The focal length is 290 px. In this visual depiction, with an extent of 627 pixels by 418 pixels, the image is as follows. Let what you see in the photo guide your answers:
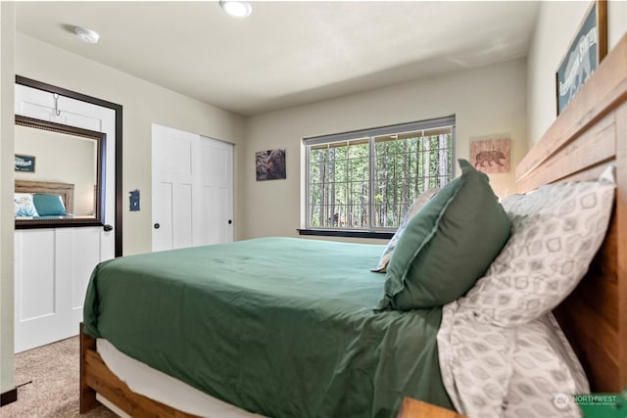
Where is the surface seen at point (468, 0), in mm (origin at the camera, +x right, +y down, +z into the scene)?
(1093, -1469, 2059)

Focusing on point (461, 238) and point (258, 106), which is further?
point (258, 106)

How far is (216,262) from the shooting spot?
5.37 feet

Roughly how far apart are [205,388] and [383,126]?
128 inches

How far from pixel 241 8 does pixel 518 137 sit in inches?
106

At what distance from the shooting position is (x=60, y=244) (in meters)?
2.65

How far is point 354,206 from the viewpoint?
3881mm

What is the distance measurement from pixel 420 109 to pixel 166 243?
3377 mm

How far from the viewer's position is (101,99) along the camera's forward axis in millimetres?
2932

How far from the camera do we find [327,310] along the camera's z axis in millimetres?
899

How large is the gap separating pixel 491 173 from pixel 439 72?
120 cm

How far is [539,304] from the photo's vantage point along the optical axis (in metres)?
0.69

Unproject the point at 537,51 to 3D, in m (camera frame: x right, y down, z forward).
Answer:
(1.73, -1.22, 2.26)

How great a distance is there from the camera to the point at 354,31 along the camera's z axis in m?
2.41

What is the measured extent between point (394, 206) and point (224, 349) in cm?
290

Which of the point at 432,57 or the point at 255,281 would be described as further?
the point at 432,57

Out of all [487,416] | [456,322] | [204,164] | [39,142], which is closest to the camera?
[487,416]

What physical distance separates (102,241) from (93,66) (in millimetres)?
1736

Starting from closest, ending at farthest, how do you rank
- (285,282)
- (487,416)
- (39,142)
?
(487,416), (285,282), (39,142)

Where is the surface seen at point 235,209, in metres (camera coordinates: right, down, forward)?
(-1.21, 0.02, 4.54)

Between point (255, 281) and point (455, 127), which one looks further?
point (455, 127)

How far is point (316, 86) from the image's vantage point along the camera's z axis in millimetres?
3498

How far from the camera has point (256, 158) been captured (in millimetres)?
4531
